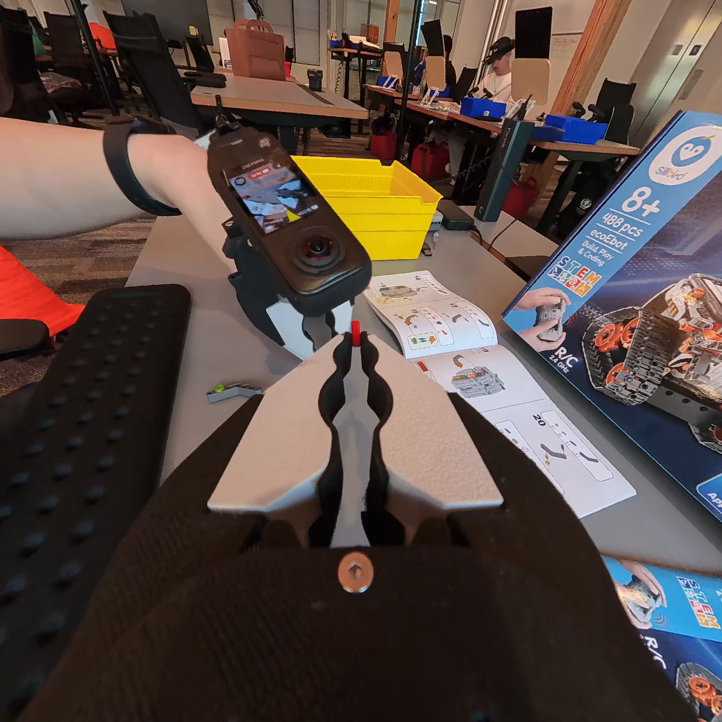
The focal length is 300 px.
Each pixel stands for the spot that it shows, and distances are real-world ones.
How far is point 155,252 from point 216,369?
28.2cm

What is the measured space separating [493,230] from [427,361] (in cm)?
48.1

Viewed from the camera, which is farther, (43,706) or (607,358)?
(607,358)

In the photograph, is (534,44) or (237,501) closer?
(237,501)

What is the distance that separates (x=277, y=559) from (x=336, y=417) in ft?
0.73

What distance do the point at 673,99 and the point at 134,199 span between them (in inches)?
318.98

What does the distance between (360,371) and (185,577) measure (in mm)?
266

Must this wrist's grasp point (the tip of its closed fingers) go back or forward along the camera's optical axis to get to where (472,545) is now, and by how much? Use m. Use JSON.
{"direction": "back", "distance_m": 0.096}

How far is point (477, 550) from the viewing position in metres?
0.06

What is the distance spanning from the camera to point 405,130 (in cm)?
379.7

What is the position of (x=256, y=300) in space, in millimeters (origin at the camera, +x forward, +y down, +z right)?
(219, -44, -75)

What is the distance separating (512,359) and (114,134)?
0.40 m

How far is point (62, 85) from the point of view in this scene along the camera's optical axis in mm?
2783

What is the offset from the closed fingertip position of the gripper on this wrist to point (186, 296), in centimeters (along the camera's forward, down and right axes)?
(20.6, -6.3, -20.6)

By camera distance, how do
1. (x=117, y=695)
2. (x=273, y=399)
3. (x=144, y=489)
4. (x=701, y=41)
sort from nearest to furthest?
(x=117, y=695) < (x=273, y=399) < (x=144, y=489) < (x=701, y=41)

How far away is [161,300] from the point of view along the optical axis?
0.34 m

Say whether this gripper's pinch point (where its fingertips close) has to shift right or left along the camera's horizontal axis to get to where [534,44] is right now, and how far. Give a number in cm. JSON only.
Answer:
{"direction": "right", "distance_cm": 104.8}

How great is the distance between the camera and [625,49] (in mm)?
4266

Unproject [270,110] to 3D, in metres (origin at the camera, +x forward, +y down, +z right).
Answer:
(1.298, -1.074, -0.386)

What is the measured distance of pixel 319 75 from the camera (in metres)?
1.89

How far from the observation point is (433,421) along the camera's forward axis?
8.5 cm

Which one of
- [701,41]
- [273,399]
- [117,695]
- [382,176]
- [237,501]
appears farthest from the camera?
[701,41]

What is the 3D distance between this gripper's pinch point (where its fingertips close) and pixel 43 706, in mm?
134

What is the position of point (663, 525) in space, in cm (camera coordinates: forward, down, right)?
(22.8, 12.4, 22.8)

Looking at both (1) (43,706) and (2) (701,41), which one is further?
(2) (701,41)

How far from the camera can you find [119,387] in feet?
0.81

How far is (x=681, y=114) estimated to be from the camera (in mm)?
257
